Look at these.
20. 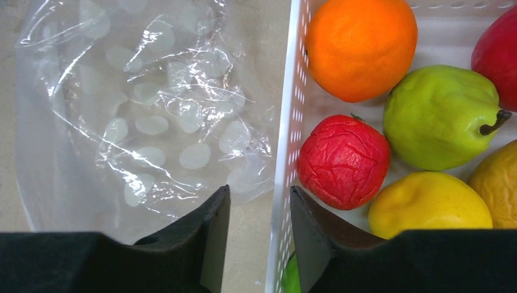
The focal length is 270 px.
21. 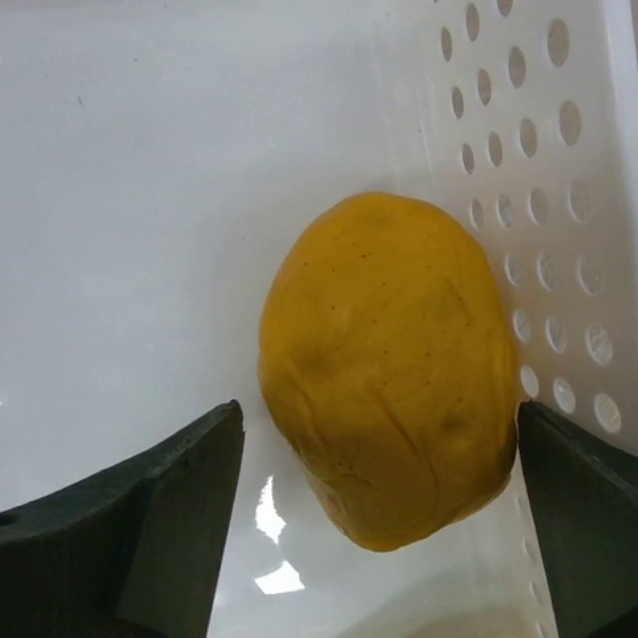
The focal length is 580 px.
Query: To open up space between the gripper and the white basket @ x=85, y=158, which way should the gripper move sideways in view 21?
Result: Right.
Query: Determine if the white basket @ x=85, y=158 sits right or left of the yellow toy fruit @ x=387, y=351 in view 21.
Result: Left.
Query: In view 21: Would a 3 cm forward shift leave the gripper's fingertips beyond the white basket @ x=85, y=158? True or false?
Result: False.
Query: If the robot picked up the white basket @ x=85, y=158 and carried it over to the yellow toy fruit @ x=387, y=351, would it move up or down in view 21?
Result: Down.
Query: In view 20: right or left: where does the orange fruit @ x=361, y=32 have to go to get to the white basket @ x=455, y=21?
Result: Right.
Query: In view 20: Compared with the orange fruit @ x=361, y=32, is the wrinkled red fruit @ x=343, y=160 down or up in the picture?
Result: Down.
